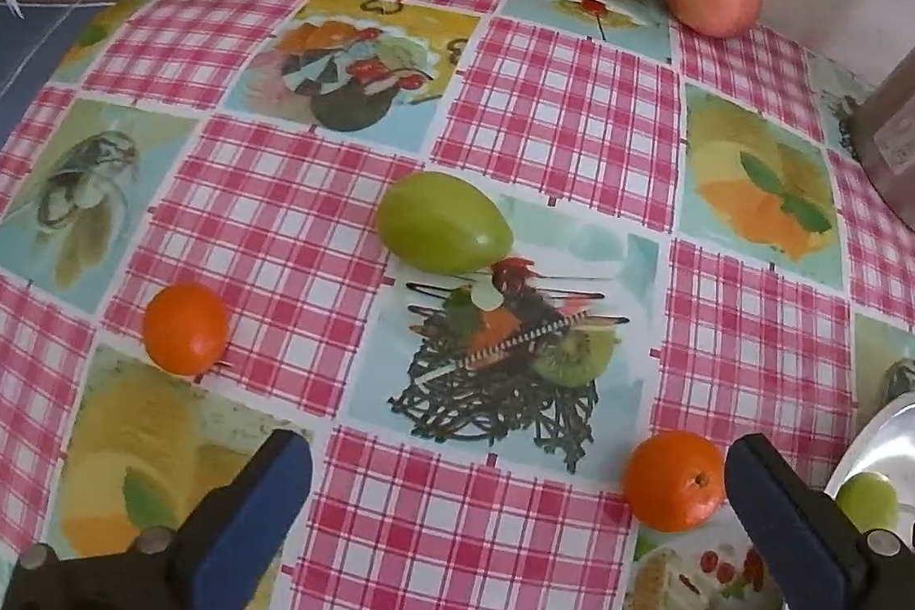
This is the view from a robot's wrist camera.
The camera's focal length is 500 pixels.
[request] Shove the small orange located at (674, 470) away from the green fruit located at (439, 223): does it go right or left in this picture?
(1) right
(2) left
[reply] 1
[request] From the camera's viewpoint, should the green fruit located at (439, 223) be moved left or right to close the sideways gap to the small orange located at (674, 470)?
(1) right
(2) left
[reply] 1
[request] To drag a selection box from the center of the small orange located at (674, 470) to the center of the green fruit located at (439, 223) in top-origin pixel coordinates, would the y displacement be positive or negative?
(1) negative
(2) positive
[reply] 1
